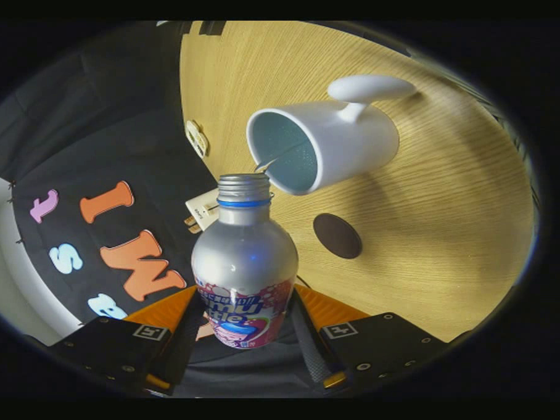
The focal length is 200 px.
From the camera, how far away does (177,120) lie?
63.1 cm

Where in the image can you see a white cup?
(326, 145)

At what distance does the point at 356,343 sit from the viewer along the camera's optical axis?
6.1 centimetres

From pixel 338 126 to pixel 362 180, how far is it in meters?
0.094

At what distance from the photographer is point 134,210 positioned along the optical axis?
0.577 m

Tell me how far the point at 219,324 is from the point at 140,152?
2.453 ft

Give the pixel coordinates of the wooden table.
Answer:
[444,234]

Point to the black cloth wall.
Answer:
(98,142)

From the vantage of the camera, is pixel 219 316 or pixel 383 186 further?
pixel 383 186

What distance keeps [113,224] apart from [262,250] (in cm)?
72.3

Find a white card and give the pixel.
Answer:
(202,210)

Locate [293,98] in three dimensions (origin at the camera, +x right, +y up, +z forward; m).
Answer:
(0.020, 0.127, 0.173)

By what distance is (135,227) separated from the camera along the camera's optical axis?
57.8 cm

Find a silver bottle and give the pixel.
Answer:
[243, 259]

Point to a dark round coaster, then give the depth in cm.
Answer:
[337, 235], 24.2 cm

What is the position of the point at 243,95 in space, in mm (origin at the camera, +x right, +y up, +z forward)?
(-39, 177, 228)

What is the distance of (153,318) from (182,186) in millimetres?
667

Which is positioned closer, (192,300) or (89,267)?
(192,300)

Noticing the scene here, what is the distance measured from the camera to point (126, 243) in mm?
556

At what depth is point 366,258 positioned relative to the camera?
213 millimetres

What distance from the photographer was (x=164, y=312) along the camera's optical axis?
85 millimetres

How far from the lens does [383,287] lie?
0.203 m

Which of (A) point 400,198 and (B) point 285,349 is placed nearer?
(A) point 400,198
